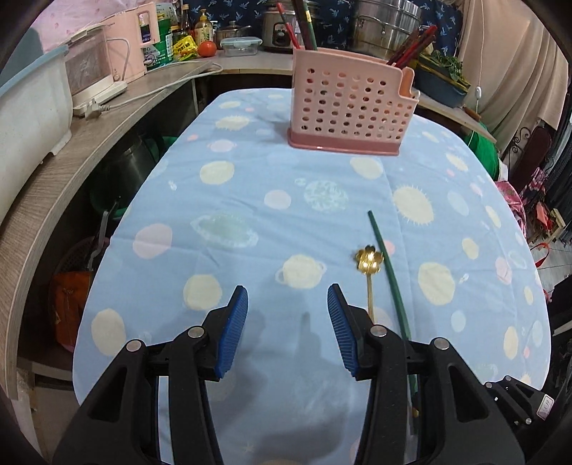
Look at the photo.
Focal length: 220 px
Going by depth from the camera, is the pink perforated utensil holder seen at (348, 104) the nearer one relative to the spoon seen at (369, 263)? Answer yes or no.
No
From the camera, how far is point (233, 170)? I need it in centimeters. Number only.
26.8
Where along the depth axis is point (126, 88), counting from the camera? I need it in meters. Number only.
0.328
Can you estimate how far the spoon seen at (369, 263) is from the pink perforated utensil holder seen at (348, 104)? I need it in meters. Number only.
0.204
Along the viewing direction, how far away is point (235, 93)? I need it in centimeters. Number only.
45.2
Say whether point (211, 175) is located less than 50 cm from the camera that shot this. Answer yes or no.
Yes
